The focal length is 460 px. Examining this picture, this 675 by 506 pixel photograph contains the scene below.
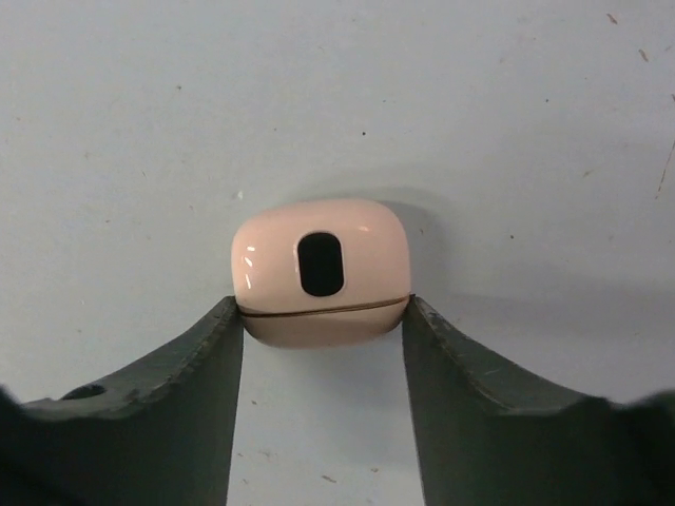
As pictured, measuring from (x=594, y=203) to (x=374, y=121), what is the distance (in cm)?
7.8

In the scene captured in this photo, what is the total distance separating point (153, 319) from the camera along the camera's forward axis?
15.1 centimetres

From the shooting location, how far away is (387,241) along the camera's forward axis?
12.9 centimetres

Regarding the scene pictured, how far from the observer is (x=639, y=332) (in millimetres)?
163

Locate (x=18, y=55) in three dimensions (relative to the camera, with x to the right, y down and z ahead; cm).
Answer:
(-9.5, -5.9, 13.2)

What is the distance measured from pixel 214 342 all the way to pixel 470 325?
9.3cm

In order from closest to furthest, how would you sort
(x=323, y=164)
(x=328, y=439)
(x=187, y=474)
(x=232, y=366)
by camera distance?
(x=187, y=474), (x=232, y=366), (x=323, y=164), (x=328, y=439)

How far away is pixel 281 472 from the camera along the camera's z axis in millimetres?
167

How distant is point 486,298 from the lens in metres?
0.16

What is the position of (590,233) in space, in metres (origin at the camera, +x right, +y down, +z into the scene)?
(0.085, -0.007, 0.154)

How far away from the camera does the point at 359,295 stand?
0.13 m

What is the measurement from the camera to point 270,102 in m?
0.14

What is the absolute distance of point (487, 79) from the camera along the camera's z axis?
14.1 cm

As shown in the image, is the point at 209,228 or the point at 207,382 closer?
the point at 207,382

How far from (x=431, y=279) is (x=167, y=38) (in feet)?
0.37

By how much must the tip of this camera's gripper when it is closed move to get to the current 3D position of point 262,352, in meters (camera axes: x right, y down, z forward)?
(-0.022, 0.017, 0.007)

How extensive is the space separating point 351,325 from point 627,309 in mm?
102

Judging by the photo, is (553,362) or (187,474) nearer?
(187,474)

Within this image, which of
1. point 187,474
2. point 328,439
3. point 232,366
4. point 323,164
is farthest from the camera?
point 328,439

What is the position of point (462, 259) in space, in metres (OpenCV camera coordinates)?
(0.042, 0.002, 0.153)

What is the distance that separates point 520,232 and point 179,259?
113mm

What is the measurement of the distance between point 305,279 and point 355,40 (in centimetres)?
7.4

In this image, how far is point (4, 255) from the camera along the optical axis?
14.4 cm

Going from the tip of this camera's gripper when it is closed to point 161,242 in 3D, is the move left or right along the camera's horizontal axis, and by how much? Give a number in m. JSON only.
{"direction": "left", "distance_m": 0.053}

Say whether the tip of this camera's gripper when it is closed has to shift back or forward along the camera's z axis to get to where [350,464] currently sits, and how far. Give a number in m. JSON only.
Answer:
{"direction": "forward", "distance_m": 0.019}

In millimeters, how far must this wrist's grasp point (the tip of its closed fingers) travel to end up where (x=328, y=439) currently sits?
53

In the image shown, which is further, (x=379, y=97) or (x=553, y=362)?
(x=553, y=362)
